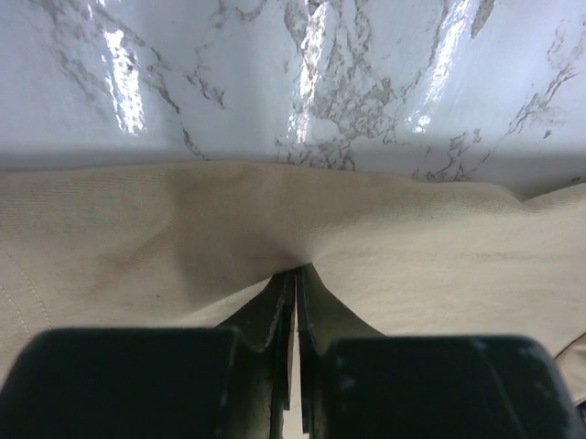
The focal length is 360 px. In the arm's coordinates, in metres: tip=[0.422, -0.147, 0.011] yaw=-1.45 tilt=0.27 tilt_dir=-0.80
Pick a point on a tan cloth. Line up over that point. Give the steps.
Tan cloth: at (137, 244)
Going straight down, the gripper lands at: (293, 264)
Gap right in the picture ≈ -0.054 m
Gap up in the picture ≈ 0.028 m
Picture right, in the arm's axes = (cos(yaw), sin(yaw)) = (cos(-1.45), sin(-1.45)) = (0.121, -0.993)
Picture up, in the arm's axes = (-sin(yaw), cos(yaw)) = (0.993, 0.121)
Move = gap right × picture right + gap up × picture up = -0.054 × (0.121, -0.993) + 0.028 × (0.993, 0.121) = (0.021, 0.057) m
Target = tip + move = (0.422, -0.147) + (0.021, 0.057) = (0.443, -0.090) m
Length of the move = √(0.021² + 0.057²) = 0.061 m
Lined up before moving (within 0.02 m)? 0.061 ≥ 0.02, so no
